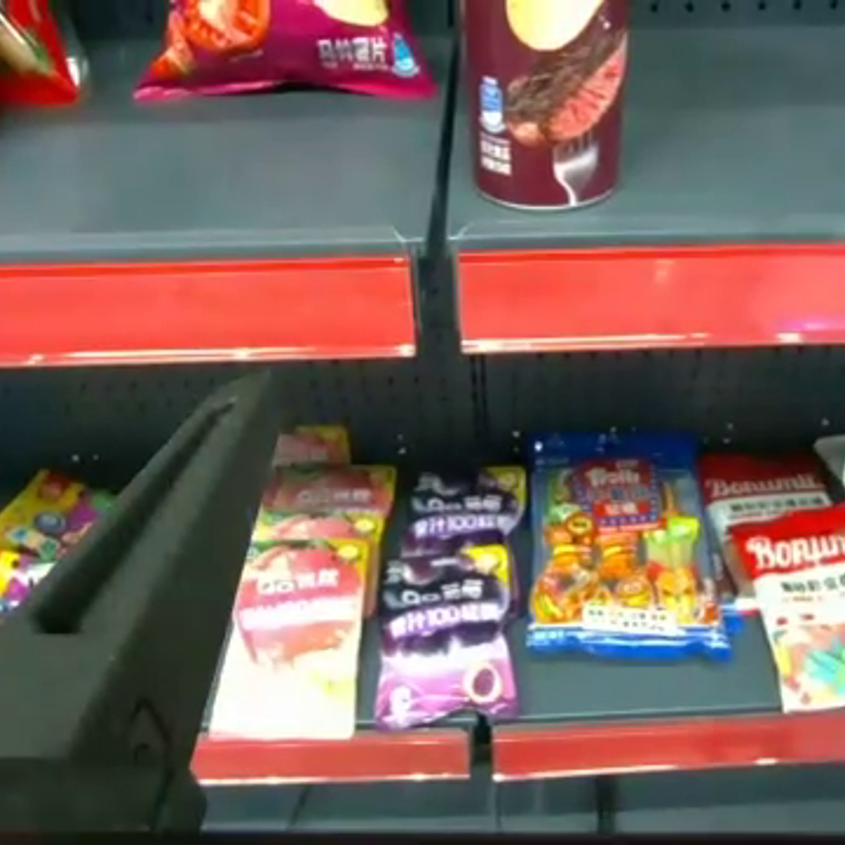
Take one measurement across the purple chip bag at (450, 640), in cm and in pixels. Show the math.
True span ≈ 9.7 cm
Endpoints: (383, 645), (502, 637)
Span in the image = √((502 − 383)² + (645 − 637)²) = 119 px
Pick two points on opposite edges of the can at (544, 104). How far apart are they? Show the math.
True span ≈ 5.9 cm
Endpoints: (472, 104), (620, 104)
Span in the image = 620 − 472 = 148 px
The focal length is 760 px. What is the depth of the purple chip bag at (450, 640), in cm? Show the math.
Depth = focal length × true span / span in the image = 760 × 9.7 / 119 = 61.9 cm
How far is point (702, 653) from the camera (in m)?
0.606
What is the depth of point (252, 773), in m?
0.578
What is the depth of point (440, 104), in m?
0.406
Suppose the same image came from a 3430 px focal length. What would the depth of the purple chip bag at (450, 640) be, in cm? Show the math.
Depth = focal length × true span / span in the image = 3430 × 9.7 / 119 = 279.6 cm
